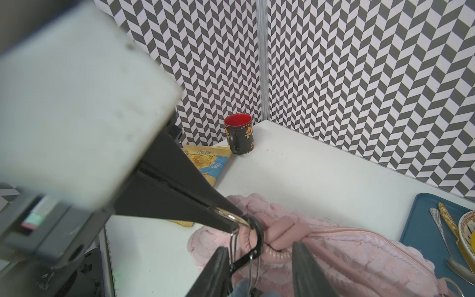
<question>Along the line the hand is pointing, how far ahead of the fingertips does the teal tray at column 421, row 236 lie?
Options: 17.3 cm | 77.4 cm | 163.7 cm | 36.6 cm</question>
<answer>17.3 cm</answer>
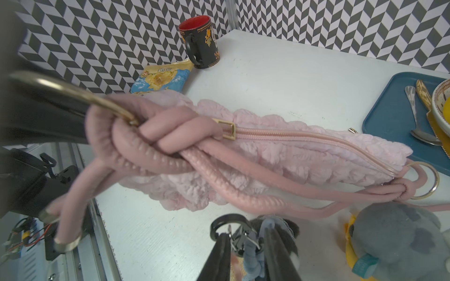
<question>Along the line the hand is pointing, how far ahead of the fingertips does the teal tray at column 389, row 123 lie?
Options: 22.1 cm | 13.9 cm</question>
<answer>22.1 cm</answer>
